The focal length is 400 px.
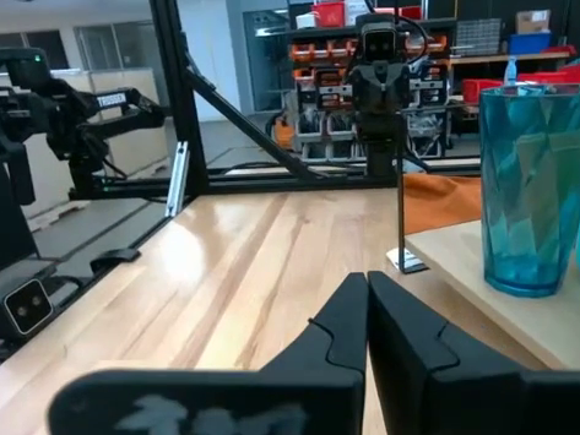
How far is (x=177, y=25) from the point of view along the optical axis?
2.294 ft

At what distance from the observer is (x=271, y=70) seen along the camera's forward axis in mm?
5383

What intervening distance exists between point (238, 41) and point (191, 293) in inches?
214.76

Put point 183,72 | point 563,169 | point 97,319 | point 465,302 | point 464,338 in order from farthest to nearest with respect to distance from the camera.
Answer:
point 183,72, point 97,319, point 465,302, point 563,169, point 464,338

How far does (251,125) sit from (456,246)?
0.459 m

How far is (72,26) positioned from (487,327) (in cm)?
520.8

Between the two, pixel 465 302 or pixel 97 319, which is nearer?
pixel 465 302

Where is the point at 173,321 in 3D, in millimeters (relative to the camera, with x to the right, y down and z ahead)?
(-119, 107, 417)

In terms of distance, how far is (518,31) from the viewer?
4.138m

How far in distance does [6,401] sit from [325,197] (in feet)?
1.687

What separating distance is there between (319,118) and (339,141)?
18.7 cm

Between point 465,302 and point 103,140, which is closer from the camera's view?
point 465,302

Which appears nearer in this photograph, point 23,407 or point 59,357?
point 23,407

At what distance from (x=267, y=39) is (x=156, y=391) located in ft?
18.902

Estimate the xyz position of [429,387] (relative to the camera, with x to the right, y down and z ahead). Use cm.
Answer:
(2.0, 2.5, 5.6)

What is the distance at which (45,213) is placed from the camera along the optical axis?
9.818 ft

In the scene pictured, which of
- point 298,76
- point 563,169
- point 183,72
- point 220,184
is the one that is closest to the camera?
point 563,169

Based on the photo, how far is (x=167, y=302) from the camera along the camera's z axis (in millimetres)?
454

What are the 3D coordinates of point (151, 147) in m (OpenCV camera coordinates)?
(-1.398, -0.710, 4.161)

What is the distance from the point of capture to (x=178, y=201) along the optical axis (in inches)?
28.68

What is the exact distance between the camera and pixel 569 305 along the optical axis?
0.950 feet

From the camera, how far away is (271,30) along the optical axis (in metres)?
5.227

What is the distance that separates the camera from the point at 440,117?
7.206 feet
